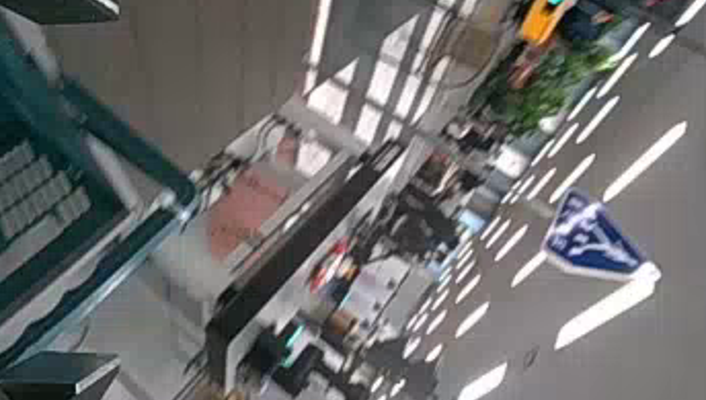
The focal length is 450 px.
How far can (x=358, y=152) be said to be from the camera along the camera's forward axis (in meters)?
2.11

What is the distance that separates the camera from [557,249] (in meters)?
2.00

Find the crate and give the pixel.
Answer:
(27, 187)

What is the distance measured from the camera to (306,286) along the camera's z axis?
189.1cm

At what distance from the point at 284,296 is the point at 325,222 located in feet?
1.04

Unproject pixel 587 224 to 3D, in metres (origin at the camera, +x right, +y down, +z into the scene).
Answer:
(1.053, 0.111, 2.033)

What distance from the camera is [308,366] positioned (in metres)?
1.71

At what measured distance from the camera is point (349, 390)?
5.644ft

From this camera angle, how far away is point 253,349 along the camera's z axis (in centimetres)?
166.9

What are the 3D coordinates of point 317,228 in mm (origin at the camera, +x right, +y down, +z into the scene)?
(-139, 109, 1700)

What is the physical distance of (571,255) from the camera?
6.494ft

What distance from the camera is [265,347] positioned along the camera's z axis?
1.67 metres
